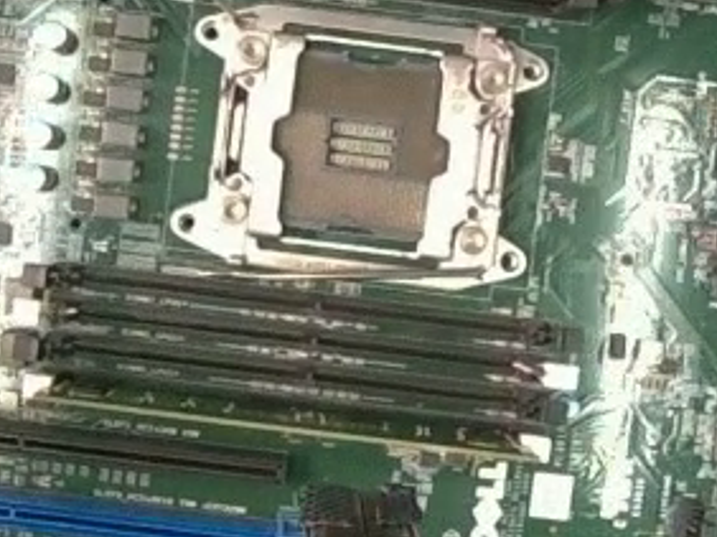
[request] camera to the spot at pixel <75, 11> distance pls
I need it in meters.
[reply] The camera is 0.282 m from the spot at pixel <75, 11>.
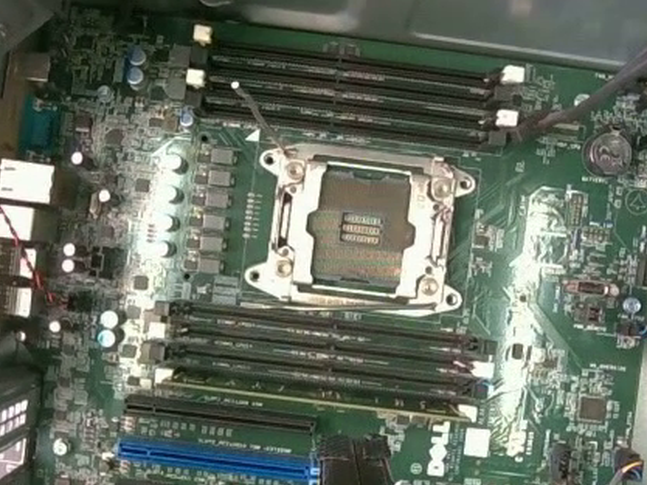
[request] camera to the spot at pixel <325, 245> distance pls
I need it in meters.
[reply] The camera is 0.289 m from the spot at pixel <325, 245>.
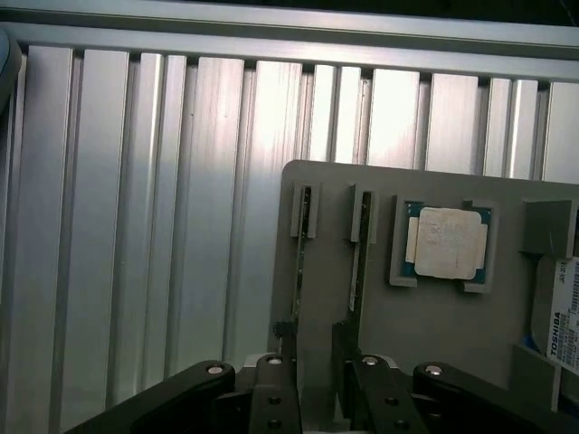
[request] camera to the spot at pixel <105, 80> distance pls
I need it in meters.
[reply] The camera is 0.242 m from the spot at pixel <105, 80>.
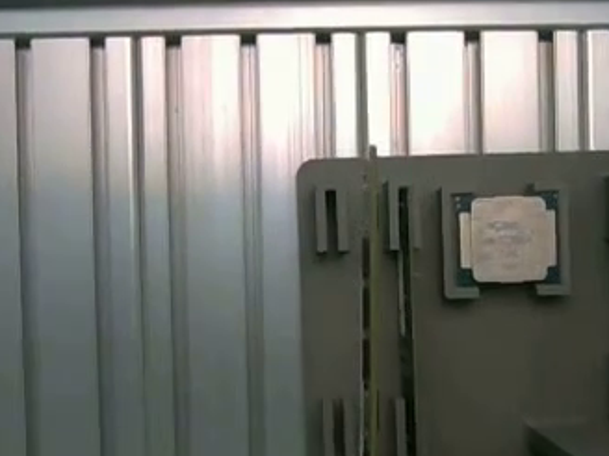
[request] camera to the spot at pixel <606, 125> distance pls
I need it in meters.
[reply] The camera is 0.394 m from the spot at pixel <606, 125>.
